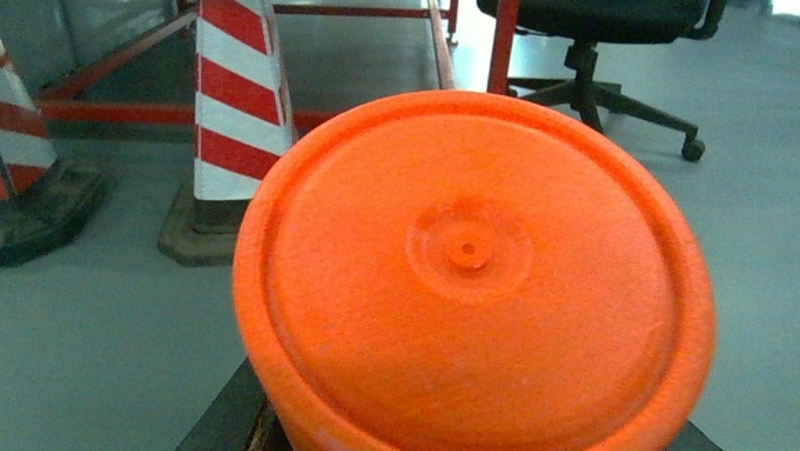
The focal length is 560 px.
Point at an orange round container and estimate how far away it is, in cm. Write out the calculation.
Position in the image: (475, 304)
Endpoints: (271, 404), (673, 203)
Apparent size = √((673 - 271)² + (404 - 203)²) = 449 px
Actual size ≈ 5.1 cm
Distance = focal length × actual size / apparent size = 560 × 5.1 / 449 = 6.4 cm
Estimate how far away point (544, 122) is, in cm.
6.7
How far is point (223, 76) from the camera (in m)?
1.01
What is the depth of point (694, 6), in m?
1.27
